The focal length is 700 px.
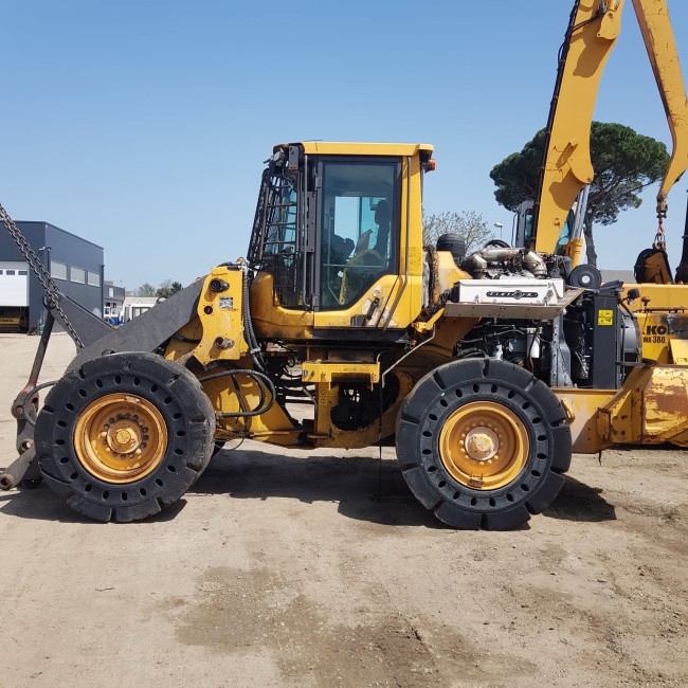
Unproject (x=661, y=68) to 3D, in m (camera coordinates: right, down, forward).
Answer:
(3.97, -3.46, 8.75)

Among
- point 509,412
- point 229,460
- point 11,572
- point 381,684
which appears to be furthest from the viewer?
point 229,460

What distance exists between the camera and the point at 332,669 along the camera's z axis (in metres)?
3.54

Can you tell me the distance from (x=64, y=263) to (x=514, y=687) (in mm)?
52049

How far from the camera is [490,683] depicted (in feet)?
11.3

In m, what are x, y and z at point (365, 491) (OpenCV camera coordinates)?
(0.22, 1.49, 7.05)

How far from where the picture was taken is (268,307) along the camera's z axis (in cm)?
648

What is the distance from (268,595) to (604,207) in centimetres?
2979

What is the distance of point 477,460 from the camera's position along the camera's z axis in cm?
594

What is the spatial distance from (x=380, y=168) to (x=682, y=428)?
339 centimetres

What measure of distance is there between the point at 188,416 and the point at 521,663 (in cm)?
333

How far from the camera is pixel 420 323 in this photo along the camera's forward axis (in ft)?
20.5

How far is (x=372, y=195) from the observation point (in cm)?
619

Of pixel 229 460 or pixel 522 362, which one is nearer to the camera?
pixel 522 362

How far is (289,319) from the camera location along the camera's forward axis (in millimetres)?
6332

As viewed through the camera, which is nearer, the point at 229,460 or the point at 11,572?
the point at 11,572

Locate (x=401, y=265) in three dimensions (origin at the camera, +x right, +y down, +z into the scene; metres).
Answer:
(0.51, -0.70, 6.16)

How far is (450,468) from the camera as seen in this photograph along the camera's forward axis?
19.3 ft

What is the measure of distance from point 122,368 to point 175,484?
42.2 inches

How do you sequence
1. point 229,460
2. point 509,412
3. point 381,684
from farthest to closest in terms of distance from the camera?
point 229,460 → point 509,412 → point 381,684

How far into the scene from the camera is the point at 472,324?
254 inches

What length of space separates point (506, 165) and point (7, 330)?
1163 inches

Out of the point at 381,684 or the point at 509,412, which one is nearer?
the point at 381,684
